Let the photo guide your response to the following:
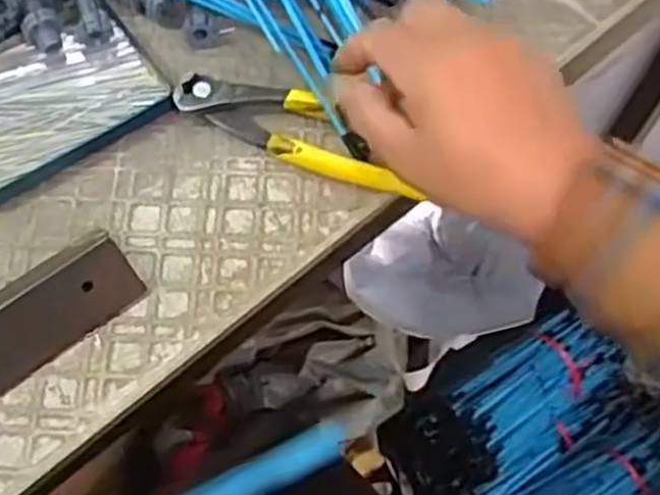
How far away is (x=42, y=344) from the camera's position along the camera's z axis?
0.37 metres

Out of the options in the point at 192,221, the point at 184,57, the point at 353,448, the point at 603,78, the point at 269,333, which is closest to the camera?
the point at 192,221

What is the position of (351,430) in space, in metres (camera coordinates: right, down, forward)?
(0.026, 0.231, 0.986)

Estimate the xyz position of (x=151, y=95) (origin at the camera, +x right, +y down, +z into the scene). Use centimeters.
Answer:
(-10.4, -8.8, 45.6)

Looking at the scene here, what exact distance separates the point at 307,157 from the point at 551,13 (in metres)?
0.18

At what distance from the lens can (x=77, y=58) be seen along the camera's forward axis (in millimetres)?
468

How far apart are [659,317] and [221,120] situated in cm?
24.5

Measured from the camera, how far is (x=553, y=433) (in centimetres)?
104.9

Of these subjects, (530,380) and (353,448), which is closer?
(530,380)

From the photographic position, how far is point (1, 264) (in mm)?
398

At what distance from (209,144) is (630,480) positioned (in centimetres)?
81.4

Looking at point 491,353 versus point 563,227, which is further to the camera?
point 491,353

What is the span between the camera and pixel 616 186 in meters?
0.32

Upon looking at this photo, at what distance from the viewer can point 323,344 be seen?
3.244ft

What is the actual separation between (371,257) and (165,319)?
2.586ft

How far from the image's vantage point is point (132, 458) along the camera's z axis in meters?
0.99

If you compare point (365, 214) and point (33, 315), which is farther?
point (365, 214)

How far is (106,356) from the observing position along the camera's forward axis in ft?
1.24

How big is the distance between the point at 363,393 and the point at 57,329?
2.165 ft

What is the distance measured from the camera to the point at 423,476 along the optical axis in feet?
3.47

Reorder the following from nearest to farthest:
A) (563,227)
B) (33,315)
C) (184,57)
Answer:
1. (563,227)
2. (33,315)
3. (184,57)

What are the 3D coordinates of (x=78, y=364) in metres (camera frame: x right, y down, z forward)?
(-0.125, 0.058, 0.375)

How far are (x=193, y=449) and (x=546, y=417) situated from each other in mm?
453
